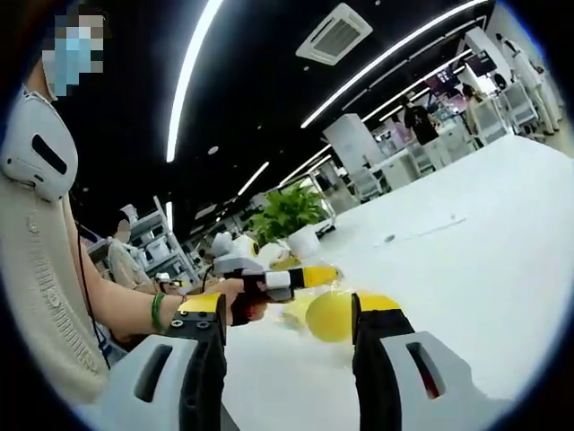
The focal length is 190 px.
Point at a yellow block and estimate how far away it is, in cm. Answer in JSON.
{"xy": [329, 315], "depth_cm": 22.2}
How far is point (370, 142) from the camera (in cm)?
491.9
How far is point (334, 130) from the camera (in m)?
5.18
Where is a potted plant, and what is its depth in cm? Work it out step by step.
Location: (291, 215)
Endpoints: (255, 214), (315, 224)
Size in the image = sqrt((315 - 255)**2 + (224 - 214)**2) = 61 px
Actual size ~ 28.7 cm
Depth = focal length * actual size / size in the image = 190 * 28.7 / 61 = 89.4 cm
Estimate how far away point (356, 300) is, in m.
0.10
